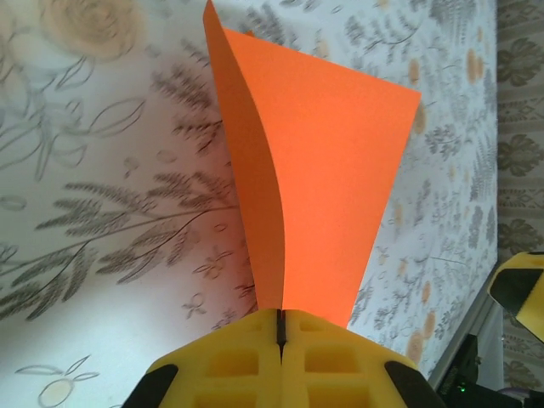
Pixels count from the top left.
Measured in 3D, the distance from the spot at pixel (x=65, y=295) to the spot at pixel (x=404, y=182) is 24.4 cm.
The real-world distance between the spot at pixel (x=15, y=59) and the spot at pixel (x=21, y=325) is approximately 7.3 cm.
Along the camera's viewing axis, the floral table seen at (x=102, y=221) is 10.6 cm out.
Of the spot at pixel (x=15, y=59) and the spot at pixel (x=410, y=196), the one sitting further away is the spot at pixel (x=410, y=196).
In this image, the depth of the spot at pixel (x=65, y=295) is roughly 10.0 cm.
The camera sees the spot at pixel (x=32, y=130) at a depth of 9.2 cm.
